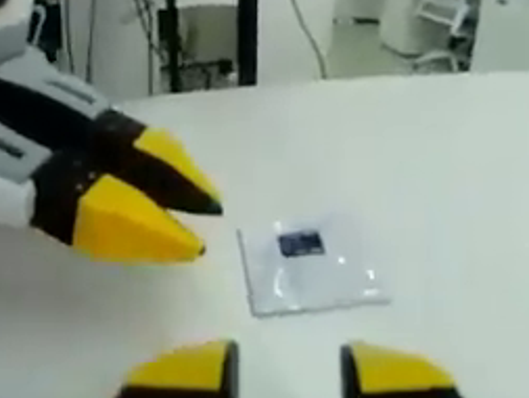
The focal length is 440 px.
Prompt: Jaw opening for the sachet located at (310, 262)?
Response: Side to side, the width of the sachet located at (310, 262) is about 6.8 centimetres.

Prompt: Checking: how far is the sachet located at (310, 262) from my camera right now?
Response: The image puts the sachet located at (310, 262) at a depth of 21.0 centimetres.

